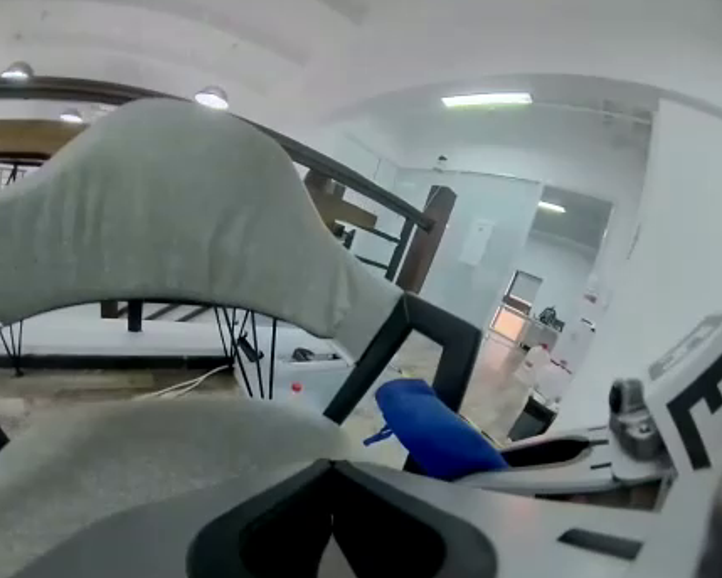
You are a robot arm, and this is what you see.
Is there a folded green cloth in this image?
no
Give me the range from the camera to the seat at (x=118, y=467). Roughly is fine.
12 centimeters
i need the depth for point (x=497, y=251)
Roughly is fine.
330 centimeters
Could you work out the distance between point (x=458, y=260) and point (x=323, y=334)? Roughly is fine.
363 centimeters
